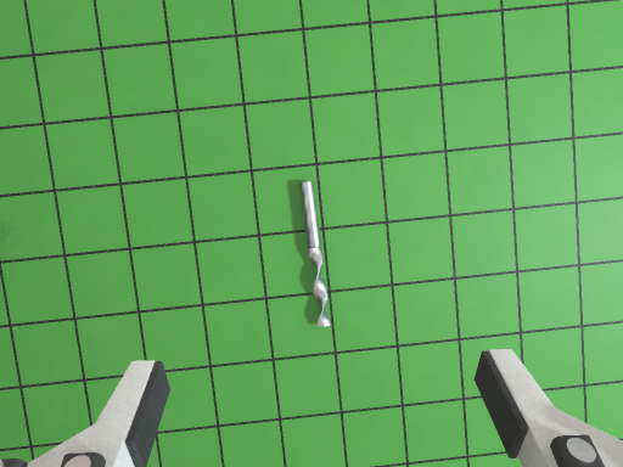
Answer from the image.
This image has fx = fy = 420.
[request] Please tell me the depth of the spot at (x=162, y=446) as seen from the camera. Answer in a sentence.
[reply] It's 30.2 cm away.
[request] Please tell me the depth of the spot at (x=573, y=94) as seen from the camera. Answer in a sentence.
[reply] It's 28.7 cm away.
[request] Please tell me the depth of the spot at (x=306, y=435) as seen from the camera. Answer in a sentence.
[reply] It's 30.4 cm away.
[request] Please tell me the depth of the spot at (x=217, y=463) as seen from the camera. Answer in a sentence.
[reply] It's 30.5 cm away.
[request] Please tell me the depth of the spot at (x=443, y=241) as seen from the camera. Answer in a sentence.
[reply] It's 29.4 cm away.
